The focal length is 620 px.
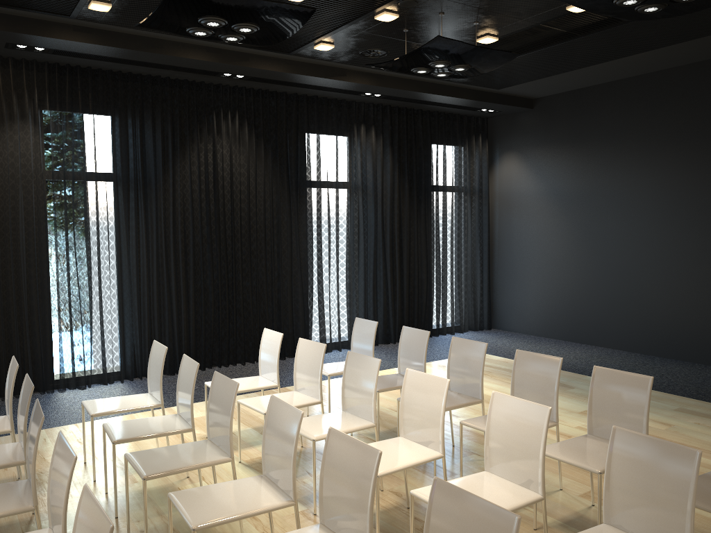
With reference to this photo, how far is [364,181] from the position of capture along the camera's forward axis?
863 centimetres

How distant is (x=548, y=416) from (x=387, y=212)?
246 inches

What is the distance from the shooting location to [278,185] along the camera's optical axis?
25.8 ft

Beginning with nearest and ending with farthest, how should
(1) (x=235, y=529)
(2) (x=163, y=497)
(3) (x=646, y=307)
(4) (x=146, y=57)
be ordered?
(1) (x=235, y=529), (2) (x=163, y=497), (4) (x=146, y=57), (3) (x=646, y=307)

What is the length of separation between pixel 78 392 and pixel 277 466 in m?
4.44

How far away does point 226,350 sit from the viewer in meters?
7.58

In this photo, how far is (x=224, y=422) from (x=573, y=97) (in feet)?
24.4

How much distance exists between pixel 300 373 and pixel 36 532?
7.72ft

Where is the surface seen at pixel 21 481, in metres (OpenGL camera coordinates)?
(-1.68, -1.09, -3.10)

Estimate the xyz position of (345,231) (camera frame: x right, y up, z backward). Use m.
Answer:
(-0.14, 0.48, -8.49)

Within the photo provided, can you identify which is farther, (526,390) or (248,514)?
(526,390)

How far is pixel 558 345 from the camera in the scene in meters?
8.82

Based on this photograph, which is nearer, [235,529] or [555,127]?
[235,529]

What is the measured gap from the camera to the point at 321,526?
260 centimetres

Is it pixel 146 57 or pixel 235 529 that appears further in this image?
pixel 146 57

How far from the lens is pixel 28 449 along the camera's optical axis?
3111 mm

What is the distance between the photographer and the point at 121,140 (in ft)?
22.3

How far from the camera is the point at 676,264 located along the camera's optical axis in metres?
7.75

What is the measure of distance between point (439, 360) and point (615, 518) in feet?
17.7

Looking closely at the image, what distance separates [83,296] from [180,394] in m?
3.20

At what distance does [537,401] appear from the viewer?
4.06m

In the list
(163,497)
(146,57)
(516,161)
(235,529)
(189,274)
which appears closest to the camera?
(235,529)

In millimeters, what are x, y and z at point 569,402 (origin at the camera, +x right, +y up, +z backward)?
(2087, -1323, -5999)
